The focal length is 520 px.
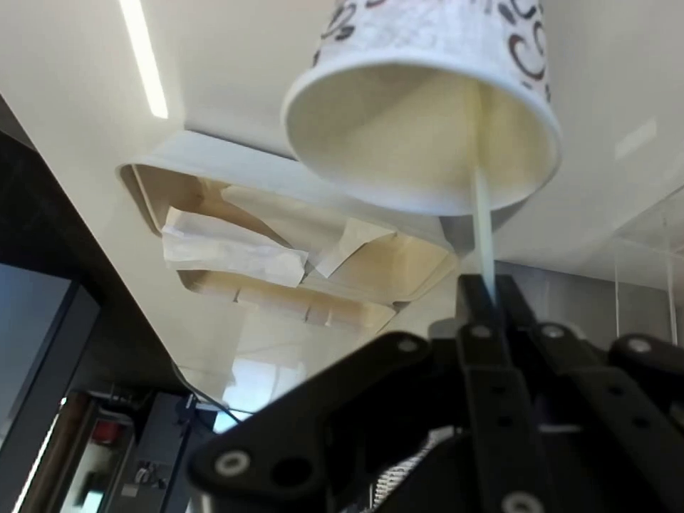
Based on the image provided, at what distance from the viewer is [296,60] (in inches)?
11.77

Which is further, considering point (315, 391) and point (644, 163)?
point (644, 163)

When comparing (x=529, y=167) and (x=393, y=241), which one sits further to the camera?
(x=393, y=241)

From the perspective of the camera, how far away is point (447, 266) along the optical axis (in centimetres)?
38.2

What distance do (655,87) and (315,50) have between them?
0.181m

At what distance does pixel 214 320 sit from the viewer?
81.9 cm

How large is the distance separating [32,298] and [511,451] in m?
3.518

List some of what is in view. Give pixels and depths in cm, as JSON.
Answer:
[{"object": "pale slender stick", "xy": [483, 221], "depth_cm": 16.7}]

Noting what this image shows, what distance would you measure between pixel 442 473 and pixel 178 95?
12.78 inches

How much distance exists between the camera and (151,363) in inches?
185.65

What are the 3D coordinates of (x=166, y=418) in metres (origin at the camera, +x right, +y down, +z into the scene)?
(-1.749, 1.630, 5.441)

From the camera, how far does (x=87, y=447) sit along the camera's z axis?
5347mm

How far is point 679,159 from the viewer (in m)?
0.297

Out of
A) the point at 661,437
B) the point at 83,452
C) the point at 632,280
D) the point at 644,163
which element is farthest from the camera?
the point at 83,452

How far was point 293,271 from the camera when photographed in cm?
46.3

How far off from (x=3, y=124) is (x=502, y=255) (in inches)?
84.42

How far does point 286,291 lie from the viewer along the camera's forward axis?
1.972ft

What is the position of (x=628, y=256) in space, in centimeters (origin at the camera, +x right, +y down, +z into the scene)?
(22.9, 0.0, 39.8)
